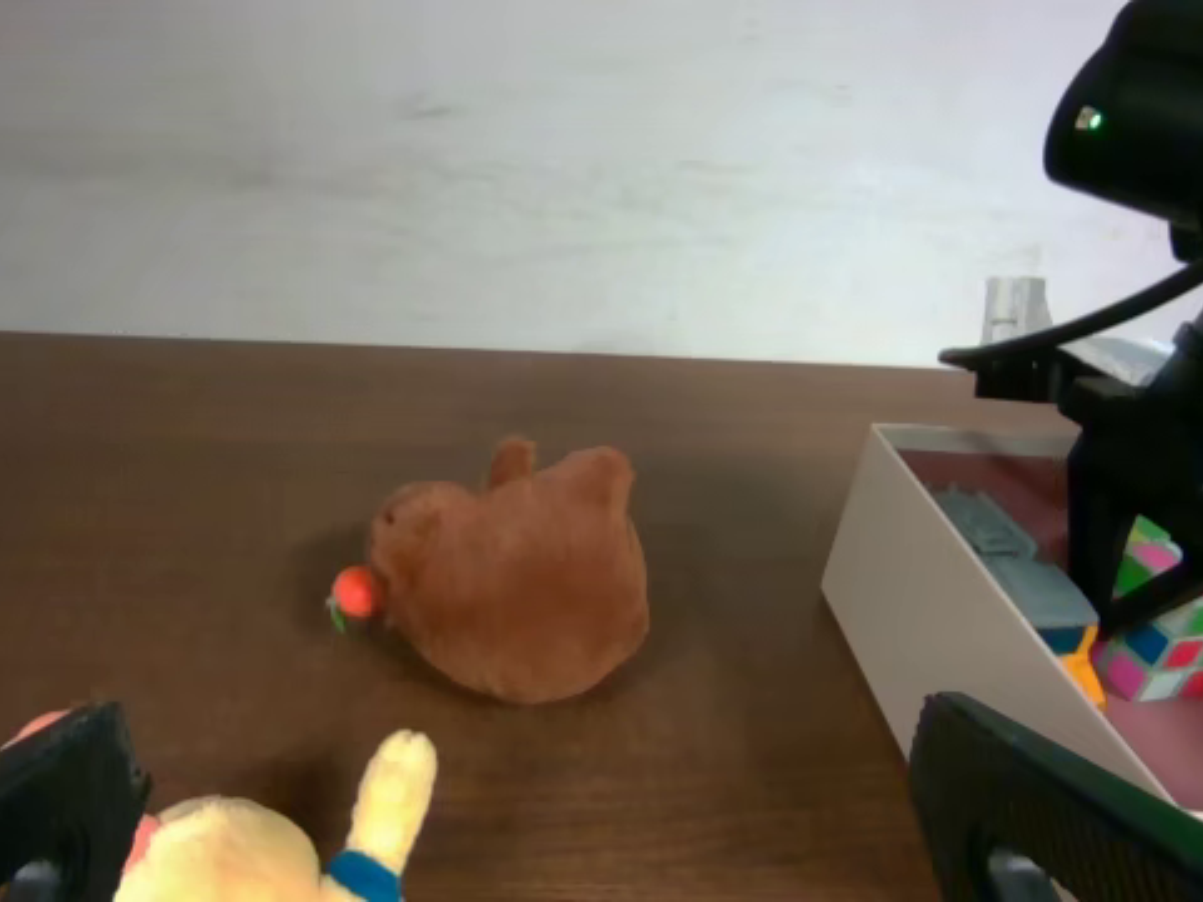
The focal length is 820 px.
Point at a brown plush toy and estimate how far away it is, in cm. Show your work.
Position in the image: (507, 565)
Endpoints: (403, 486), (645, 633)
Apparent span = √((645 − 403)² + (633 − 486)²) = 283 px
Real span ≈ 11.1 cm
Depth = focal length × real span ÷ apparent span = 820 × 11.1 ÷ 283 = 32.2 cm
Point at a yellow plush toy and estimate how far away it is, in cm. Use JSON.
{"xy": [226, 853], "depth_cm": 19.8}
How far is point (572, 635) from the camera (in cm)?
30.0
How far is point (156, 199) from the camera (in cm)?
56.1
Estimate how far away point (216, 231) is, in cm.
57.4
